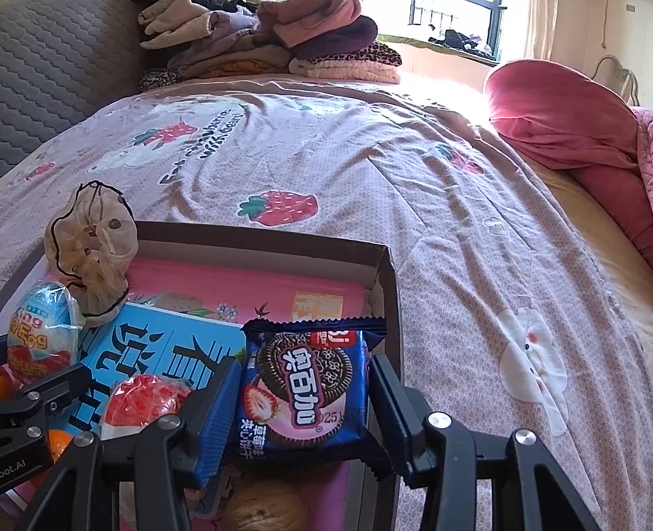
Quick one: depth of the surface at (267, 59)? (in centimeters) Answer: 88.5 centimeters
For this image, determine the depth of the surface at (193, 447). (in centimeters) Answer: 6.4 centimeters
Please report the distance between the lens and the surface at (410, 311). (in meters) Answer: 0.200 meters
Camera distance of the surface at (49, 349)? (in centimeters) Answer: 11.0 centimeters
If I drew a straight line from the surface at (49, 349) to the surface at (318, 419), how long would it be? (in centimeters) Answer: 15.1 centimeters
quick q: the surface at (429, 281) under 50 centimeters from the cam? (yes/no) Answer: Yes
